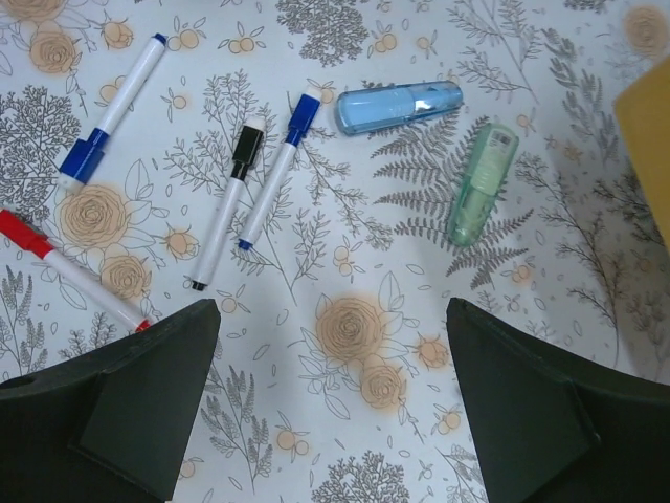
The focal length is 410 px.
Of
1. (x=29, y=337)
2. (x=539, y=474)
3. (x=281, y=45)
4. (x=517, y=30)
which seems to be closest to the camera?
(x=539, y=474)

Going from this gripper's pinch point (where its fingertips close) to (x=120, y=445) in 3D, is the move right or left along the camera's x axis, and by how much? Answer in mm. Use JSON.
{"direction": "left", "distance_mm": 42}

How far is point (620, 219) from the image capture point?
290 mm

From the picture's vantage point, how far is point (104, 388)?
77 mm

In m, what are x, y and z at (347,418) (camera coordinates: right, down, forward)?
(0.007, 0.101, 0.256)

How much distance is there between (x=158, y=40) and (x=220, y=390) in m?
0.218

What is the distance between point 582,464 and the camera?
0.068 metres

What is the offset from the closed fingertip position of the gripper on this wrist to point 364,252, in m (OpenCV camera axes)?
(0.020, -0.022, 0.117)

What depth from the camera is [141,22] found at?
26.0 cm

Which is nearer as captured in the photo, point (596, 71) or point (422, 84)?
point (422, 84)

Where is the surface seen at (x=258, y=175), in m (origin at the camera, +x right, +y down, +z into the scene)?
(-0.049, -0.051, 0.261)

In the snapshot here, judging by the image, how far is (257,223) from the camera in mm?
252

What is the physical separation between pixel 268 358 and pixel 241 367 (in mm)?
17

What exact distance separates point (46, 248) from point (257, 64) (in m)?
0.170

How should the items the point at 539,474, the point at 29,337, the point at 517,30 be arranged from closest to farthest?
the point at 539,474 → the point at 29,337 → the point at 517,30

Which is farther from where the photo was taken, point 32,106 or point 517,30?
point 517,30

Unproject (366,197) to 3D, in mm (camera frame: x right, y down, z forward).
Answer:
(21, -38, 269)

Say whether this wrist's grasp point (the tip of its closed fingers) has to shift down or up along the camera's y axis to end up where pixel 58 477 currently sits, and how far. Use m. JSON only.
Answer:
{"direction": "down", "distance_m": 0.017}

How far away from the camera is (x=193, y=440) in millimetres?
244

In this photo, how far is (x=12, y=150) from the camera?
0.802 feet

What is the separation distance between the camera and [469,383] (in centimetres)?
12.5

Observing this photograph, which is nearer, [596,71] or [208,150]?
[208,150]

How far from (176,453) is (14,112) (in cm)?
24.7

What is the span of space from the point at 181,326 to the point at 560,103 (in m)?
0.300

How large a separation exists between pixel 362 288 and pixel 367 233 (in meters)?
0.036

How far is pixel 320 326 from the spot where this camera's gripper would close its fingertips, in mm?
112

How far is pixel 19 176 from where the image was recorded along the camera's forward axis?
244 mm
